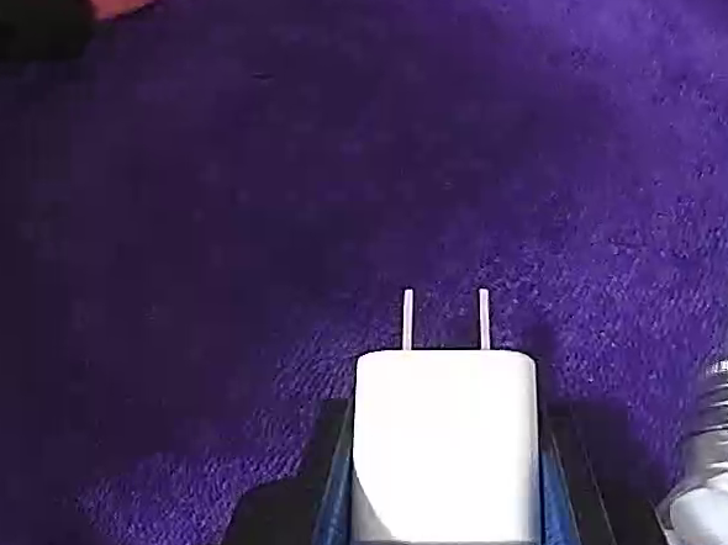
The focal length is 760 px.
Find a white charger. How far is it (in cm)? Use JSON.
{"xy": [447, 424], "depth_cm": 10.4}
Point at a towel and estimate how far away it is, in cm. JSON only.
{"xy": [43, 324], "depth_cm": 13.6}
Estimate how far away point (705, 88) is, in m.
0.163
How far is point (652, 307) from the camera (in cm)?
13.8
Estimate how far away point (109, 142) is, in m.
0.157
